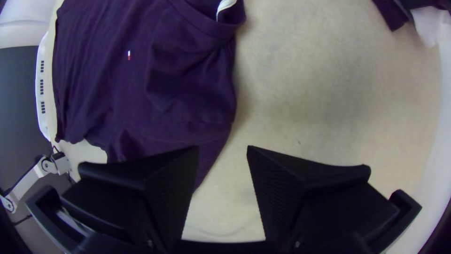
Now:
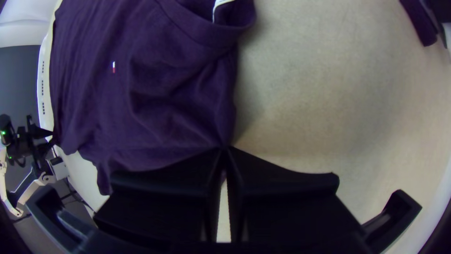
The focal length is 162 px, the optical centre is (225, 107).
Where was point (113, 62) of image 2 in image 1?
[129, 51]
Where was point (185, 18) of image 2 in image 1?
[196, 15]
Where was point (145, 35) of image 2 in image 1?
[162, 27]
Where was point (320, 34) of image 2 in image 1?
[295, 25]
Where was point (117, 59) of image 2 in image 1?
[132, 48]
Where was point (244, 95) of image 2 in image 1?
[240, 71]
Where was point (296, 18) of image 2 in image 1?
[277, 15]
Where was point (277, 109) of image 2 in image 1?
[265, 80]
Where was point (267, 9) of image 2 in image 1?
[255, 9]
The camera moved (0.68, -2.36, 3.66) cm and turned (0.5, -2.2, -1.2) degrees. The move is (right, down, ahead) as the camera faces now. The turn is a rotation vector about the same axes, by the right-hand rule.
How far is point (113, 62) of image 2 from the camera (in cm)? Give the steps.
In image 1: (129, 51)
Lens distortion: too large to triangulate
Depth by eye ~ 13.3 cm
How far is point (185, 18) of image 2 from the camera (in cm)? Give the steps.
In image 1: (196, 15)
Lens distortion: too large to triangulate
Depth by eye ~ 9.6 cm
